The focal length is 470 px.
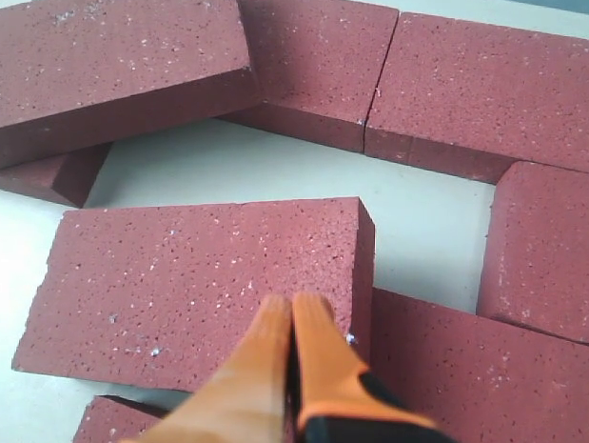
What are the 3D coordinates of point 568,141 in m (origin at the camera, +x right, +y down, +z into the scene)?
(0.200, -0.058, 0.342)

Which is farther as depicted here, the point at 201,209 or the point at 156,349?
the point at 201,209

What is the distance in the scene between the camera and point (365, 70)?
38.4 cm

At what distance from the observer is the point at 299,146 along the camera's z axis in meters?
0.422

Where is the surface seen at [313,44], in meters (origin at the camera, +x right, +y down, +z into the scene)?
(0.016, -0.152, 0.399)

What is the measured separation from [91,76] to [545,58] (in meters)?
0.351

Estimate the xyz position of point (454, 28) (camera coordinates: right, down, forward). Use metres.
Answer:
(0.133, -0.161, 0.388)

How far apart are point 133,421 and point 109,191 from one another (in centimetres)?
20.4

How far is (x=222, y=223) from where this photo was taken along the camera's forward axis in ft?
1.033

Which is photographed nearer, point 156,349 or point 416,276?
point 156,349

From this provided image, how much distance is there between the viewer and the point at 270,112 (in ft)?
1.303

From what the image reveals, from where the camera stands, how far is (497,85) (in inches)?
14.36

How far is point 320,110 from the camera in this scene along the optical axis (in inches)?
14.79

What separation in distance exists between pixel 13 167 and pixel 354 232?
29.7 centimetres

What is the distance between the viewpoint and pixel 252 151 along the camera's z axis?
42.6 centimetres

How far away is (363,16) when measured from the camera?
402 mm

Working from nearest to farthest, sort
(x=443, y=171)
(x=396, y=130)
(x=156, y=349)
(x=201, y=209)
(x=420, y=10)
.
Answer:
(x=156, y=349)
(x=201, y=209)
(x=396, y=130)
(x=443, y=171)
(x=420, y=10)

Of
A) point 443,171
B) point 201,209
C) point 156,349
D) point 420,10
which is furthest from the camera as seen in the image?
point 420,10

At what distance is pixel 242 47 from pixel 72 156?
6.87 inches

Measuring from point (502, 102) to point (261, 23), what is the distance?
215 mm

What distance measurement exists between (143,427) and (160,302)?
0.080 meters

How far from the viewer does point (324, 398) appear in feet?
0.241
